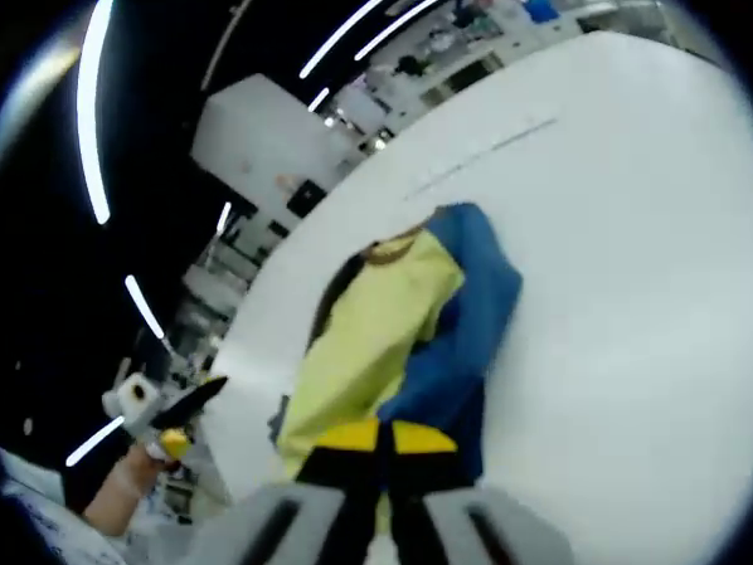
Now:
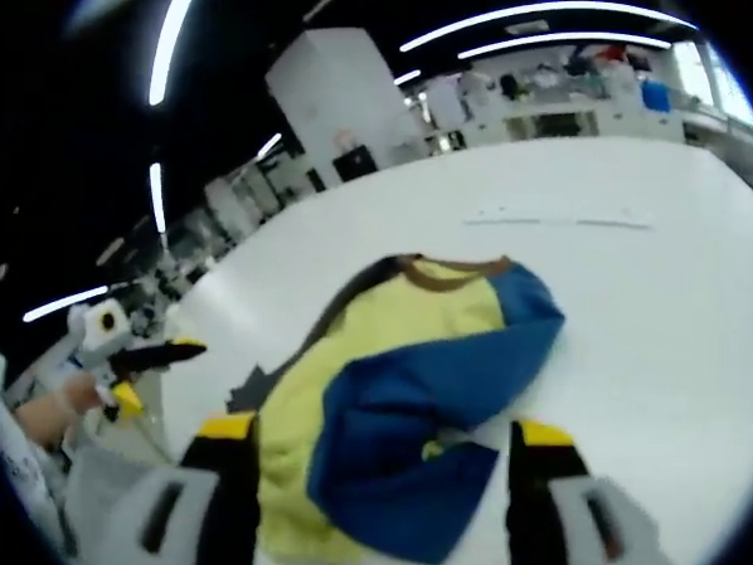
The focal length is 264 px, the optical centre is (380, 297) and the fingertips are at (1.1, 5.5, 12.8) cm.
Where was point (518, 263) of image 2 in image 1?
[450, 204]
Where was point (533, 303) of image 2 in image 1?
[470, 228]
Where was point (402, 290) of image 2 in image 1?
[369, 275]
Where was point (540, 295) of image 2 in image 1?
[474, 218]
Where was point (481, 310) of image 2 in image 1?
[433, 257]
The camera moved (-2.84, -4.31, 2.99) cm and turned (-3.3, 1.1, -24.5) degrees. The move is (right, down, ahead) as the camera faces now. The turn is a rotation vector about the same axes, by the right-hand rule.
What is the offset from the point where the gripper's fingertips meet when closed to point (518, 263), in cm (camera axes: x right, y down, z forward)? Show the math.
In image 1: (450, 204)
Lens distortion: large, but it has little effect on this depth
With the camera's turn undone = (450, 204) rotated by (3.3, -1.1, 24.5) degrees = (482, 225)
Disparity in y = 225 - 263 = -38 px
Pixels from centre = 225 - 297 = -72 px
Depth = (focal length · move down - pixels from centre · move ahead) / disparity = (264 · (-4.31) - (-72) · 2.99) / (-38) = (-1137.84 - (-215.28)) / (-38) = -922.56 / (-38) = 24.3 cm
Right of the camera ≈ 14.1 cm
Down from the camera ≈ -3.5 cm
From the fingertips = (right, down, depth) - fingertips = (14.1, -3.5, 24.3) - (1.1, 5.5, 12.8) = (13.0, -9.0, 11.5) cm
If I closed now, would that point be between the fingertips? no
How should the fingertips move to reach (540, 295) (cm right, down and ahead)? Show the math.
In image 1: (474, 218)
Lens distortion: large, but it has little effect on this depth
With the camera's turn undone = (474, 218) rotated by (3.3, -1.1, 24.5) degrees = (497, 248)
Disparity in y = 248 - 295 = -47 px
Pixels from centre = 248 - 297 = -49 px
Depth = (focal length · move down - pixels from centre · move ahead) / disparity = (264 · (-4.31) - (-49) · 2.99) / (-47) = (-1137.84 - (-146.51)) / (-47) = -991.33 / (-47) = 21.1 cm
Right of the camera ≈ 14.7 cm
Down from the camera ≈ -0.2 cm
From the fingertips = (right, down, depth) - fingertips = (14.7, -0.2, 21.1) - (1.1, 5.5, 12.8) = (13.6, -5.7, 8.3) cm
If I closed now, would that point be between the fingertips? no
